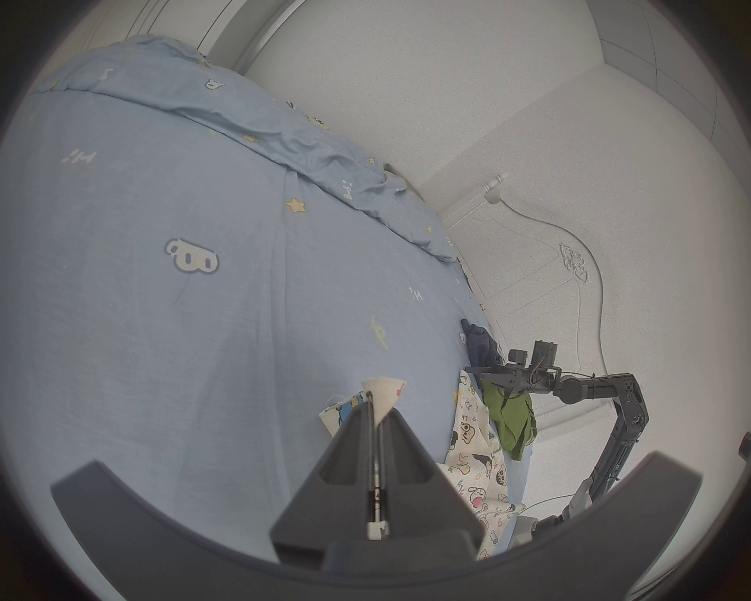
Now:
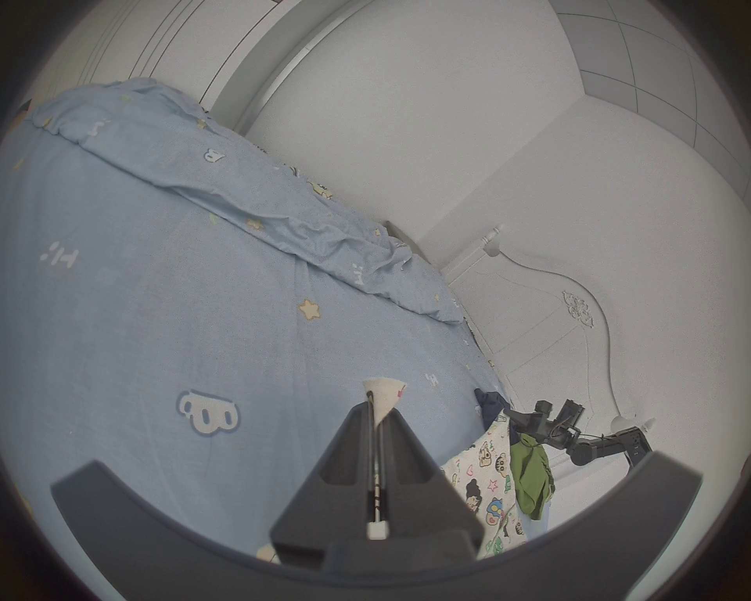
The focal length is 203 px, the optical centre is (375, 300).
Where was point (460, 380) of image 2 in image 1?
[446, 308]
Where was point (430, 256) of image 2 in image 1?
[429, 202]
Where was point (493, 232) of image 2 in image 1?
[495, 180]
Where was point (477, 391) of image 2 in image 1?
[463, 321]
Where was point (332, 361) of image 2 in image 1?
[313, 246]
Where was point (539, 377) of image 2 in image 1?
[529, 325]
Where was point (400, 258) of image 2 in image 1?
[393, 186]
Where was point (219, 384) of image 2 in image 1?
[205, 238]
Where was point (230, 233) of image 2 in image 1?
[227, 143]
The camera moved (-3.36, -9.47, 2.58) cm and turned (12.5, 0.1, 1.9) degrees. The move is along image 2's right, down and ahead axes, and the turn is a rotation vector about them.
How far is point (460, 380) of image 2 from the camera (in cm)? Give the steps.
Match in image 1: (446, 308)
Lens distortion: too large to triangulate
Depth ≈ 54.3 cm
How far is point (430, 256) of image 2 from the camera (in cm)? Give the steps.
Match in image 1: (429, 202)
Lens distortion: too large to triangulate
Depth ≈ 160.6 cm
